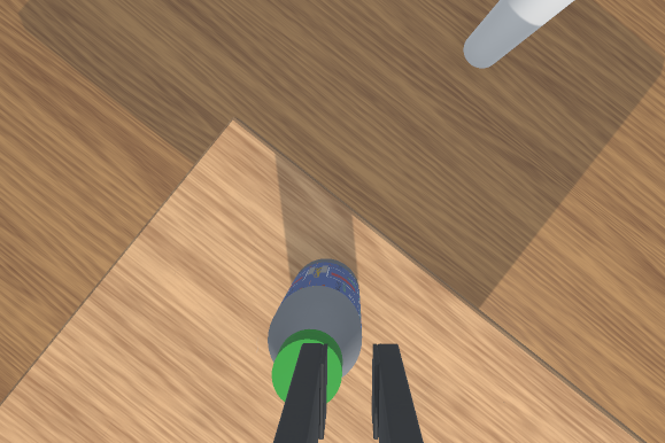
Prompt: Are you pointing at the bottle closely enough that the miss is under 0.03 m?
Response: Yes

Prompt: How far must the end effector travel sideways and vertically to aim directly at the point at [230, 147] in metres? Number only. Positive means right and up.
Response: [-0.088, 0.081]

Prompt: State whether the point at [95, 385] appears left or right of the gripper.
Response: left

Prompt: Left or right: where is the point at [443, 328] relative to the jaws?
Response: right

